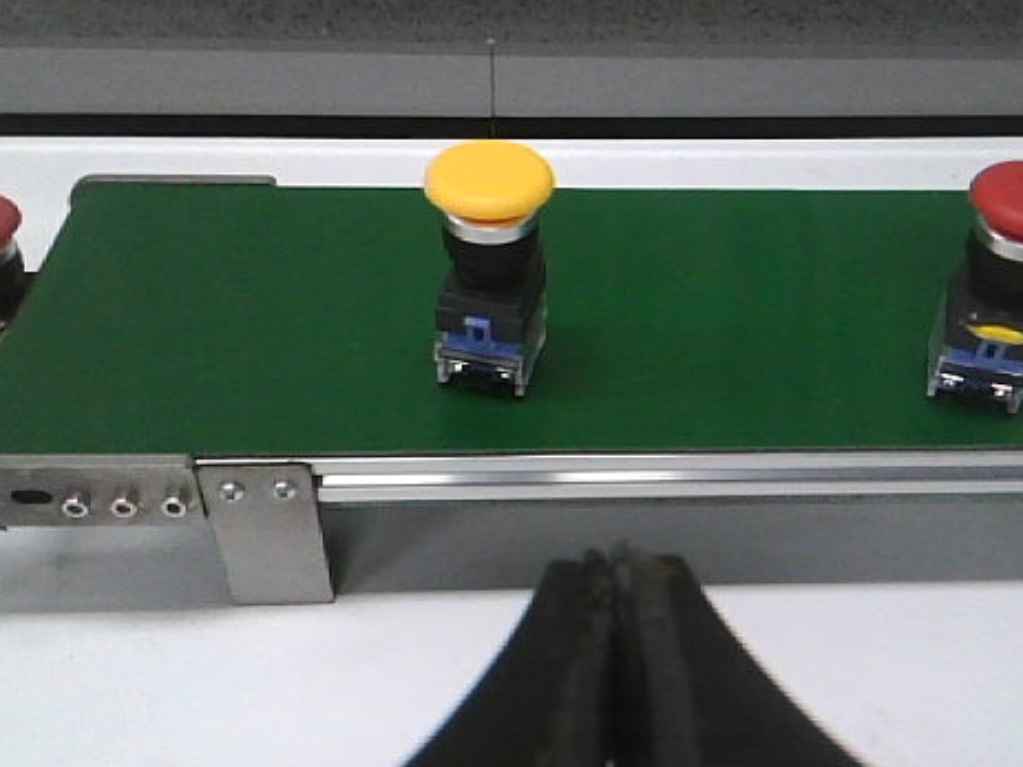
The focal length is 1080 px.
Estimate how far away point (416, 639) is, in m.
0.366
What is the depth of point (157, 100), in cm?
58.6
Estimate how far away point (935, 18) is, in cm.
57.4
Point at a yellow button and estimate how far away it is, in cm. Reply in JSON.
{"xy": [484, 182], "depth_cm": 31.1}
